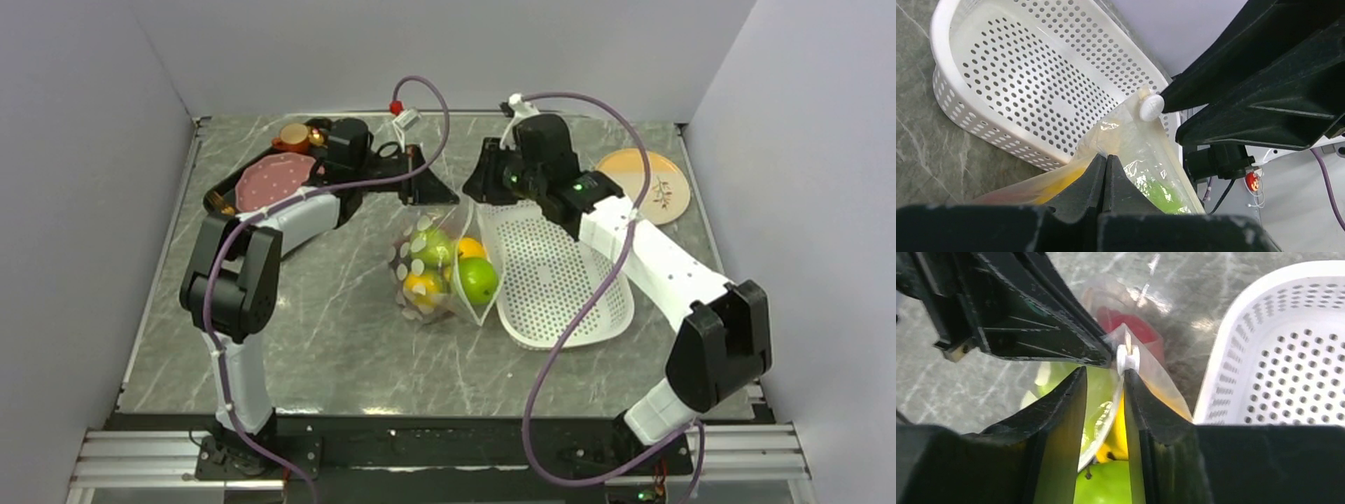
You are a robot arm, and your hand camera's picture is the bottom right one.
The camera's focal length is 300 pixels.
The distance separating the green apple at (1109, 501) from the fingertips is 0.126 m.
